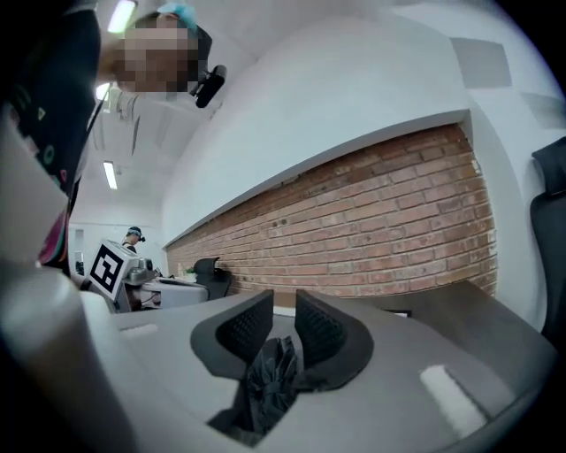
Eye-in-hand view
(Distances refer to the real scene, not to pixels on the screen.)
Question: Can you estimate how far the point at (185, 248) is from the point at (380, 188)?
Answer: 2.575 m

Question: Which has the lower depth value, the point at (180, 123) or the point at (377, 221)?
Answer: The point at (377, 221)

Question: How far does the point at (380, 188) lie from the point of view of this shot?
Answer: 0.484 m

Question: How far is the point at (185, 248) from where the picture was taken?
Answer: 1.923 m

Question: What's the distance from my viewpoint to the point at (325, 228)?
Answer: 0.630 m

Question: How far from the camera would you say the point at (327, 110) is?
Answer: 0.479 m

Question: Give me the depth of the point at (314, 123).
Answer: 0.519 m

